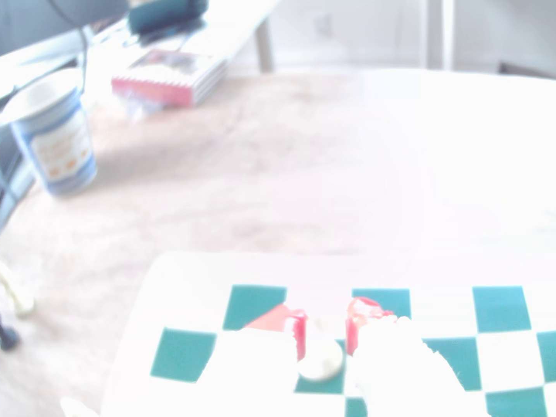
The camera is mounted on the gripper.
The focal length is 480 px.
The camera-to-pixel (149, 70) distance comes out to 507mm.
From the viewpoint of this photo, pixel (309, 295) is 285mm away.
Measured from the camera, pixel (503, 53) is 1921mm away.
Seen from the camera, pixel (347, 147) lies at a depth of 405mm.
